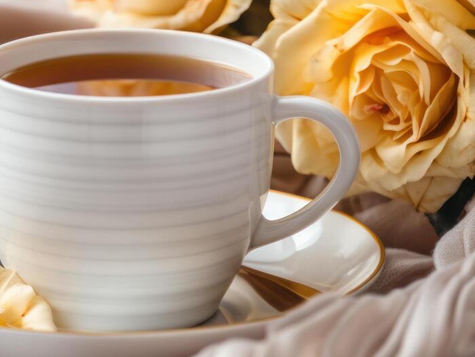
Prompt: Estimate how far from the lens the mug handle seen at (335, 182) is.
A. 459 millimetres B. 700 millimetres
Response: A

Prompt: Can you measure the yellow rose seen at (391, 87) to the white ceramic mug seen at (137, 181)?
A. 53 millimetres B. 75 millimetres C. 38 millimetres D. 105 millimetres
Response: D

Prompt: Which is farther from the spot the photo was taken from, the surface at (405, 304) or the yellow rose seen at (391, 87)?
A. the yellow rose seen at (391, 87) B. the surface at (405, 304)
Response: A

